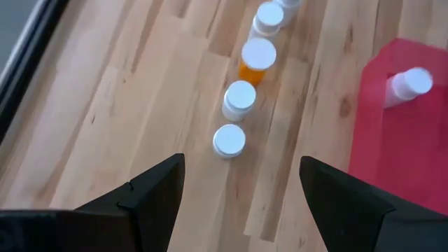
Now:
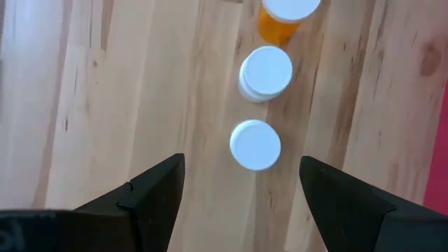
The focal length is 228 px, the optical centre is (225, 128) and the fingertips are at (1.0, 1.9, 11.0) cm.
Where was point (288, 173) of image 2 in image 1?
[251, 173]
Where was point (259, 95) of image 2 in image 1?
[235, 109]
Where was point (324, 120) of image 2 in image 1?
[278, 138]
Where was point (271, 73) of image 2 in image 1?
[244, 96]
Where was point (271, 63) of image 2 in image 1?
[244, 89]
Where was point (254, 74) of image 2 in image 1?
[233, 94]
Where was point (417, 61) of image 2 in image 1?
[337, 108]
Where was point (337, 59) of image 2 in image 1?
[288, 99]
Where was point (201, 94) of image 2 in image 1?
[196, 110]
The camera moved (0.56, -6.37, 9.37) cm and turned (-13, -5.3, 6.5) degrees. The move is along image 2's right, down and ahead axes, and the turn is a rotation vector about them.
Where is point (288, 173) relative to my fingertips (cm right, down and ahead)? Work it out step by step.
In image 1: (251, 173)
Lens distortion: small
Corrected for the turn = (251, 173) rotated by (13, 5.3, -6.5) degrees = (274, 117)
Shift in y = 117 - 173 = -56 px
Pixels from centre = 117 - 128 = -11 px
Depth = (focal length × move down - pixels from centre × move ahead) / shift = (228 × (-6.37) - (-11) × 9.37) / (-56) = (-1452.36 - (-103.07)) / (-56) = -1349.29 / (-56) = 24.1 cm
Right of the camera = (x - centre x) × depth / focal length = (288 - 225) × 24.1 / 228 = 6.7 cm
Down from the camera = (y - centre y) × depth / focal length = (173 - 128) × 24.1 / 228 = 4.8 cm
Offset = (right, down, depth) - fingertips = (6.7, 4.8, 24.1) - (1.0, 1.9, 11.0) = (5.7, 2.9, 13.1) cm
Between the fingers? no
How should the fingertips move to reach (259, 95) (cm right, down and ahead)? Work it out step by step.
In image 1: (235, 109)
Lens distortion: small
Corrected for the turn = (235, 109) rotated by (13, 5.3, -6.5) degrees = (252, 52)
Shift in y = 52 - 95 = -43 px
Pixels from centre = 52 - 128 = -76 px
Depth = (focal length × move down - pixels from centre × move ahead) / shift = (228 × (-6.37) - (-76) × 9.37) / (-43) = (-1452.36 - (-712.12)) / (-43) = -740.24 / (-43) = 17.2 cm
Right of the camera = (x - centre x) × depth / focal length = (259 - 225) × 17.2 / 228 = 2.6 cm
Down from the camera = (y - centre y) × depth / focal length = (95 - 128) × 17.2 / 228 = -2.5 cm
Offset = (right, down, depth) - fingertips = (2.6, -2.5, 17.2) - (1.0, 1.9, 11.0) = (1.6, -4.4, 6.2) cm
Between the fingers? no
